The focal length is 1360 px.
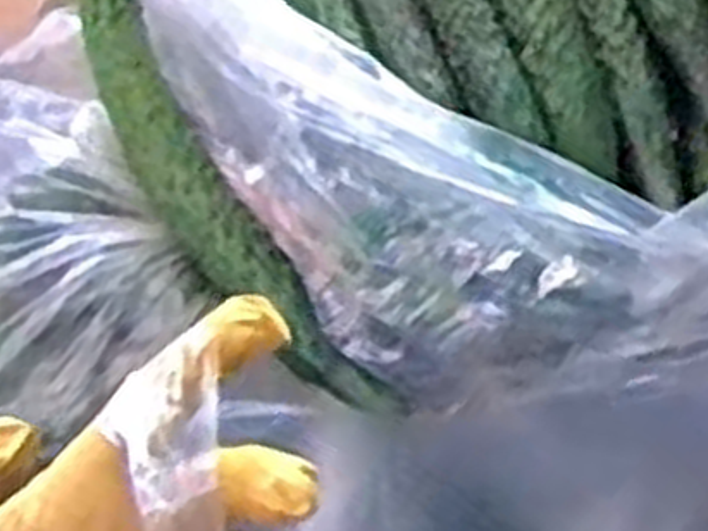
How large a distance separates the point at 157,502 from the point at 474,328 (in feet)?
0.68

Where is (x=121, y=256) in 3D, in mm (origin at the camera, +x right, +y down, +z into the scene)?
(-111, -5, 681)

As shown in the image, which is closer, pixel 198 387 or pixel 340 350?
pixel 198 387

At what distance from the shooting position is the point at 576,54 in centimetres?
69.0

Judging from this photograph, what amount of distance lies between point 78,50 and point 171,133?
99 millimetres

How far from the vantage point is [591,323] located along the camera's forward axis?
1.906 ft

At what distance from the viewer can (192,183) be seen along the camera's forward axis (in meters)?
0.69

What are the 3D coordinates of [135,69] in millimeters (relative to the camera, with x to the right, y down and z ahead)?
(-112, -102, 718)

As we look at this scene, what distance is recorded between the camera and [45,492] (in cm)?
43.2

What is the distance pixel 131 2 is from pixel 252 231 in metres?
0.15

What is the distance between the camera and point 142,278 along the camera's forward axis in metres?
0.68

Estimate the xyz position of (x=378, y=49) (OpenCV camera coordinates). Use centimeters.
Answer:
(1.2, -11.0, 68.9)

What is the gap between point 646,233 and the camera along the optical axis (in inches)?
21.22

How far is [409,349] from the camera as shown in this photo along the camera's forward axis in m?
0.62

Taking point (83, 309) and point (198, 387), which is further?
point (83, 309)

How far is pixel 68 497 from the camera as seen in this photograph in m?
0.43

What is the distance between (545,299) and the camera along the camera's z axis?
1.903ft

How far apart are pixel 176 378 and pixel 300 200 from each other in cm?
22.9

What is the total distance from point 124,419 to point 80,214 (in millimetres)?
275

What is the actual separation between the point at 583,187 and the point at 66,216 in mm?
270
